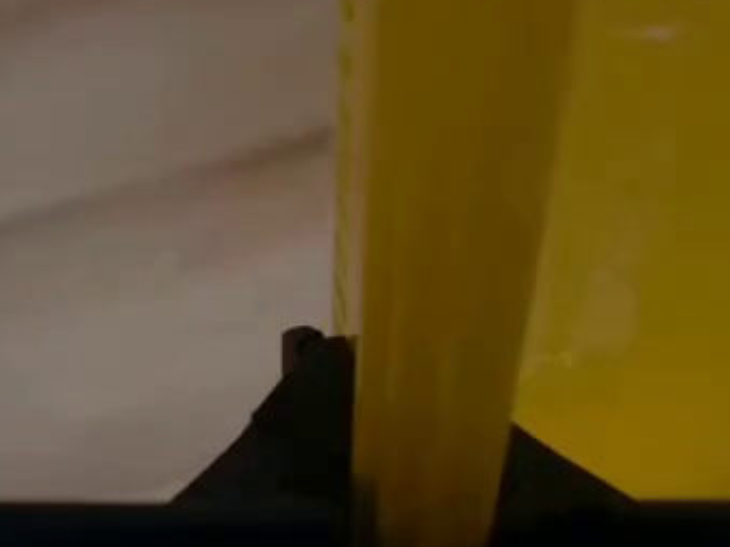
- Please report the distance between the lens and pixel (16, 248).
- roughly 26.2 centimeters
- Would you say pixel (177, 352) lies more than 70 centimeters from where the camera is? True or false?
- false
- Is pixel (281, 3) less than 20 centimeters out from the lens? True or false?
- false
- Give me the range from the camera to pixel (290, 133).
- roughly 27.1 centimeters
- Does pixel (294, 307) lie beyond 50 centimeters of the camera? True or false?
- false
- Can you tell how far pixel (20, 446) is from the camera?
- roughly 29.2 centimeters
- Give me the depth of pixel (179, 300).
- roughly 28.6 centimeters
